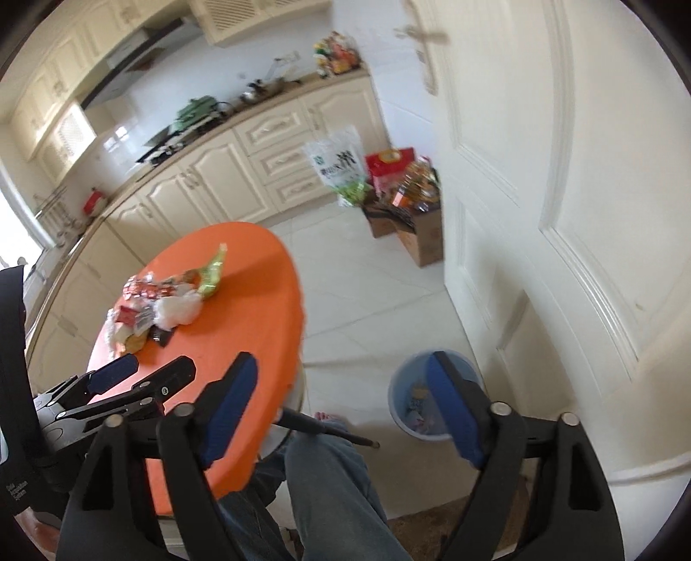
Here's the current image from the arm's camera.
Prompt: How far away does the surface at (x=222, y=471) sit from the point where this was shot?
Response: approx. 0.20 m

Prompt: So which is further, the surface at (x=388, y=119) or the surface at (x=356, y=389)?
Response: the surface at (x=388, y=119)

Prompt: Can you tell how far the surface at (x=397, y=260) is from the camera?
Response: approx. 1.33 m

